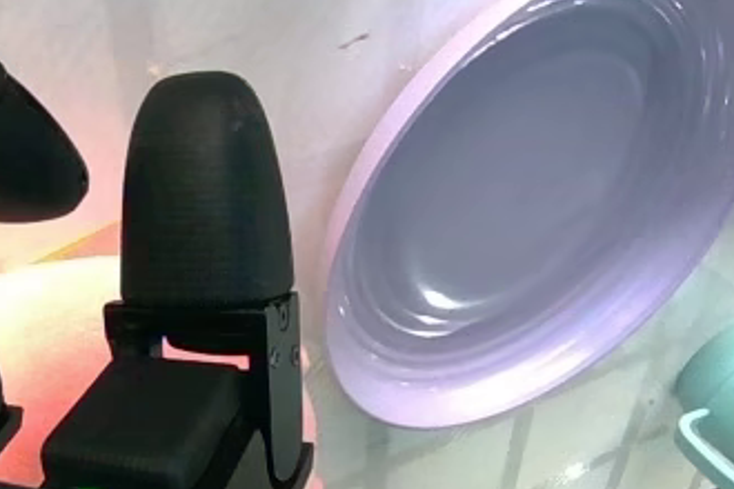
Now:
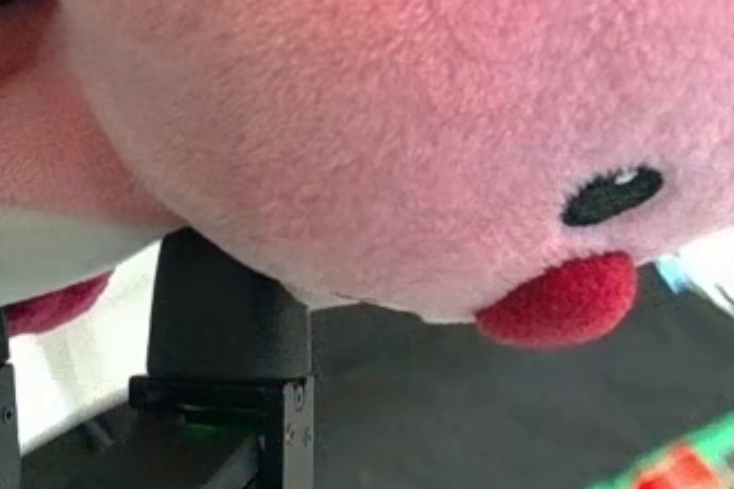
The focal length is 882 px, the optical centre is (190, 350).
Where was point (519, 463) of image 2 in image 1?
out of view
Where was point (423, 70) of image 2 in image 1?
out of view
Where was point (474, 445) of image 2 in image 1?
out of view
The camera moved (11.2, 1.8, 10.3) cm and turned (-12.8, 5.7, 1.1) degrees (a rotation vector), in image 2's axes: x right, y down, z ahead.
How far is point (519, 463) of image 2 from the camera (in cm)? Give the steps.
Same point in image 1: out of view, so can't triangulate
Depth by eye ≈ 80.8 cm
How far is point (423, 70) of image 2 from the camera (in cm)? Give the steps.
Same point in image 1: out of view, so can't triangulate
Depth by eye ≈ 7.3 cm
